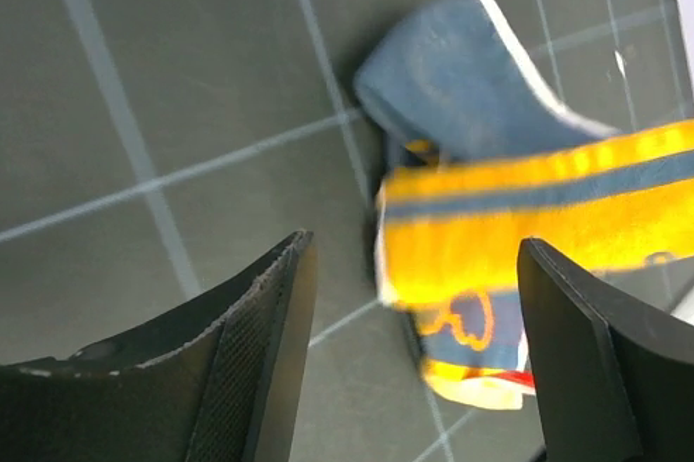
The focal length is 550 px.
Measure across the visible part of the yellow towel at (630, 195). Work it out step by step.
Physical size ≈ 6.3 cm
Edges: (619, 136), (644, 263)
Size in the image = sqrt((644 - 619)^2 + (263 - 136)^2) = 129 px
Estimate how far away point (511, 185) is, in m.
0.277
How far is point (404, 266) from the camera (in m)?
0.309
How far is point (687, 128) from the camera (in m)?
0.234
